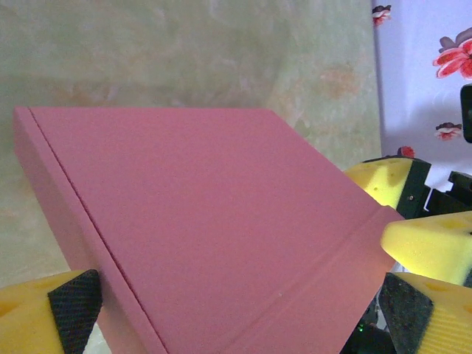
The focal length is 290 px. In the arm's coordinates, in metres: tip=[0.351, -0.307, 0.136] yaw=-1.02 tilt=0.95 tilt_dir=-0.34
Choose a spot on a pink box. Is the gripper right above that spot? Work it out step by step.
Pink box: pixel (230, 241)
Spot straight below the gripper: (199, 256)
Offset right in the image ≈ 0.018 m
Offset up in the image ≈ 0.002 m
Image right, in the arm's axes = (cos(yaw), sin(yaw)) = (cos(-1.02), sin(-1.02)) = (0.523, -0.852)
Image up, in the arm's axes = (-sin(yaw), cos(yaw)) = (0.852, 0.523)
Move = offset right · image right + offset up · image up = 0.018 · (0.523, -0.852) + 0.002 · (0.852, 0.523) = (0.011, -0.014) m
New position = tip + move = (0.351, -0.307) + (0.011, -0.014) = (0.362, -0.321) m
Distance to move = √(0.011² + (-0.014)²) = 0.018 m
Lined up (within 0.02 m)? 0.018 < 0.02, so yes
